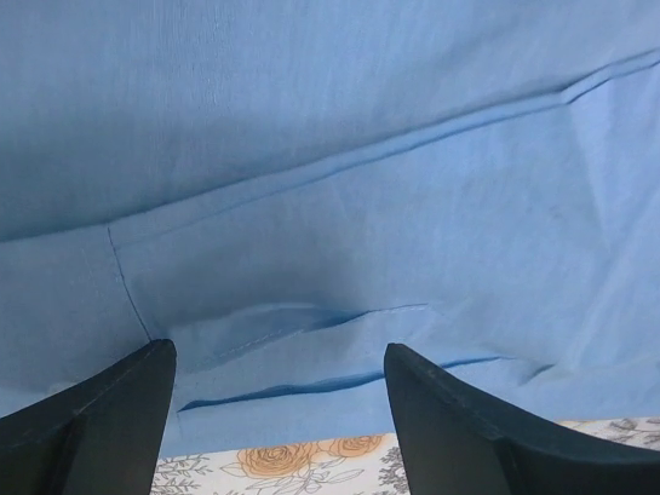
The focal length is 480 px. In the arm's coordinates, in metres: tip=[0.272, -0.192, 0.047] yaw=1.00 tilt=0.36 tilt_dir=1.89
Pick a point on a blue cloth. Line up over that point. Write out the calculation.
Blue cloth: at (285, 188)
Going straight down, the gripper lands at: (263, 309)
Gap right in the image ≈ 0.009 m
Gap up in the image ≈ 0.044 m
Image right, in the arm's axes = (cos(yaw), sin(yaw)) = (cos(1.00), sin(1.00)) = (0.540, 0.841)
Image up, in the arm's axes = (-sin(yaw), cos(yaw)) = (-0.841, 0.540)
Move = gap right × image right + gap up × image up = 0.009 × (0.540, 0.841) + 0.044 × (-0.841, 0.540) = (-0.032, 0.031) m
Target = tip + move = (0.272, -0.192) + (-0.032, 0.031) = (0.240, -0.161) m
Distance to move = √((-0.032)² + 0.031²) = 0.045 m
Already lined up (within 0.02 m)? 0.045 ≥ 0.02, so no
